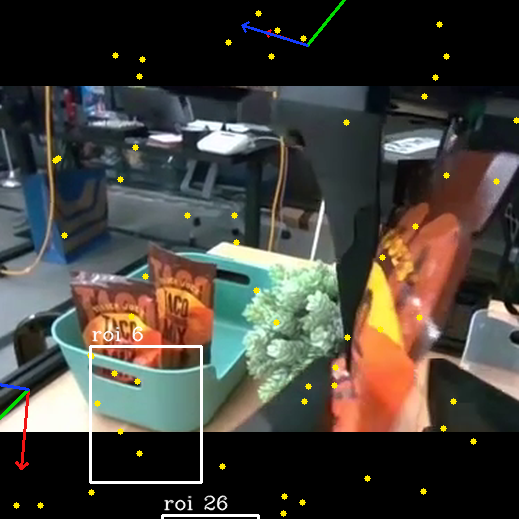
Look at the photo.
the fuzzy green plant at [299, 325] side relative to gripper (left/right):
left
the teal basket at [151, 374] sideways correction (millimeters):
left by 141
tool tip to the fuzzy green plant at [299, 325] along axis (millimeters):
229
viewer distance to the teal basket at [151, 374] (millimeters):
331
